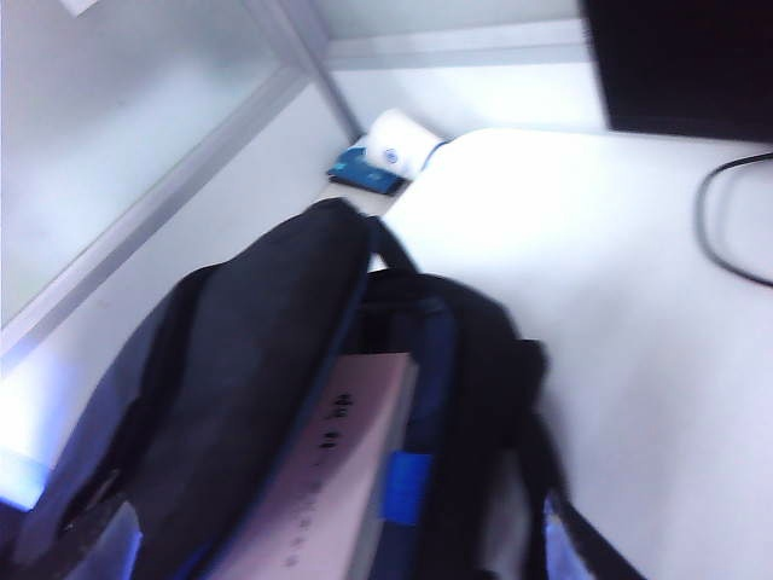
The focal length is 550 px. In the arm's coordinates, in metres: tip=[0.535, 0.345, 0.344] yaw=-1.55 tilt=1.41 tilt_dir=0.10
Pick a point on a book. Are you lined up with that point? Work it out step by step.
Book: at (352, 446)
Going straight down, the gripper lands: below the image
Gap right in the image ~ -0.116 m
Gap up in the image ~ 0.152 m
Image right, in the arm's axes = (cos(yaw), sin(yaw)) = (cos(-1.55), sin(-1.55)) = (0.021, -1.000)
Image up, in the arm's axes = (-sin(yaw), cos(yaw)) = (1.000, 0.021)
Move = gap right * image right + gap up * image up = -0.116 * (0.021, -1.000) + 0.152 * (1.000, 0.021) = (0.150, 0.119) m
New position = tip + move = (0.535, 0.345) + (0.150, 0.119) = (0.685, 0.464) m
Distance to move = sqrt(0.150**2 + 0.119**2) = 0.191 m
Lined up (within 0.02 m)? 0.191 >= 0.02, so no
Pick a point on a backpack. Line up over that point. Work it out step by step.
Backpack: at (254, 340)
Going straight down, the gripper lands: below the image
Gap right in the image ~ -0.130 m
Gap up in the image ~ 0.168 m
Image right, in the arm's axes = (cos(yaw), sin(yaw)) = (cos(-1.55), sin(-1.55)) = (0.021, -1.000)
Image up, in the arm's axes = (-sin(yaw), cos(yaw)) = (1.000, 0.021)
Move = gap right * image right + gap up * image up = -0.130 * (0.021, -1.000) + 0.168 * (1.000, 0.021) = (0.165, 0.134) m
New position = tip + move = (0.535, 0.345) + (0.165, 0.134) = (0.700, 0.479) m
Distance to move = sqrt(0.165**2 + 0.134**2) = 0.213 m
Lined up before the move (within 0.02 m)? 0.213 >= 0.02, so no
